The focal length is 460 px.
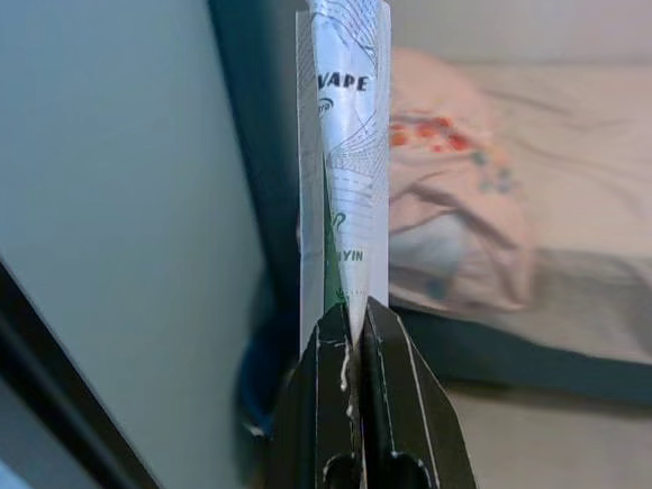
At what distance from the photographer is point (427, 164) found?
688mm

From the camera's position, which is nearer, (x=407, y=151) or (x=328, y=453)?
(x=328, y=453)

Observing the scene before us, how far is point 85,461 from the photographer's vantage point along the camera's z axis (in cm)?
45.2

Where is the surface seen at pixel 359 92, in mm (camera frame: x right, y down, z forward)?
(8, -35, 106)

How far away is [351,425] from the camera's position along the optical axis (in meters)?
0.070

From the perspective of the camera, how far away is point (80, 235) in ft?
1.322

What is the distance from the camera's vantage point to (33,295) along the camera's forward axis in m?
0.361

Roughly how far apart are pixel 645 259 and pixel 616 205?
0.441ft

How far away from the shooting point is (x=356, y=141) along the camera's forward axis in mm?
105

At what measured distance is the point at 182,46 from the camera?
0.537m

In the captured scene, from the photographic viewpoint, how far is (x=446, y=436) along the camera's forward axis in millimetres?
71

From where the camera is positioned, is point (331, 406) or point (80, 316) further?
point (80, 316)

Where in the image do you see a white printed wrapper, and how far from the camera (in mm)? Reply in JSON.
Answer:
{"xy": [342, 142], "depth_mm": 103}

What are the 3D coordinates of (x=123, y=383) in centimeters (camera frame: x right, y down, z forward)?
(-21.5, 14.8, 48.2)

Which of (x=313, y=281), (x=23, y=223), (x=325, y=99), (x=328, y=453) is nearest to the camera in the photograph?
(x=328, y=453)

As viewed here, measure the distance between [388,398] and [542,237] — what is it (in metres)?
0.767

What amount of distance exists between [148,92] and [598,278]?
707 mm

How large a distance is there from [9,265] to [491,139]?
70.5cm
